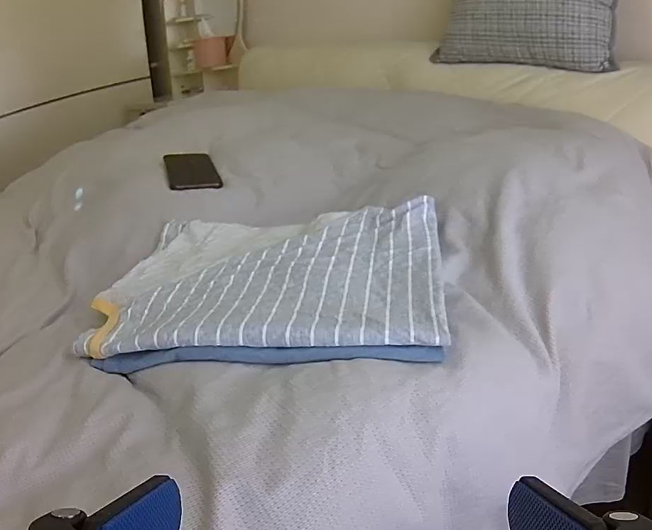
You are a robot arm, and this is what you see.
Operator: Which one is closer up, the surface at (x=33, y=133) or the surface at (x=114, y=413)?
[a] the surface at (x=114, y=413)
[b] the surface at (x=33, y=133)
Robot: a
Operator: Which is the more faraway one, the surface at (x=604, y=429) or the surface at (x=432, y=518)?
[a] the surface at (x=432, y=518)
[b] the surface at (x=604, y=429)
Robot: b
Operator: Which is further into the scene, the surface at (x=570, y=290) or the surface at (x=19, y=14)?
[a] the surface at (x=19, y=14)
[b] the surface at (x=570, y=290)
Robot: a
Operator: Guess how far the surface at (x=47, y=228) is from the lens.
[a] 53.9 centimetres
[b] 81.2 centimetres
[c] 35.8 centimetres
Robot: b
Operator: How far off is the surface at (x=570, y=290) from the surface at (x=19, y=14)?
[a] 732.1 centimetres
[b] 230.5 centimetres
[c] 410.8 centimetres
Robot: b
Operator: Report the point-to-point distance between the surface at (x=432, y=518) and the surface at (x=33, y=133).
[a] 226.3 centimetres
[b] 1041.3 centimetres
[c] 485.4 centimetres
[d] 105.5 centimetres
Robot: a
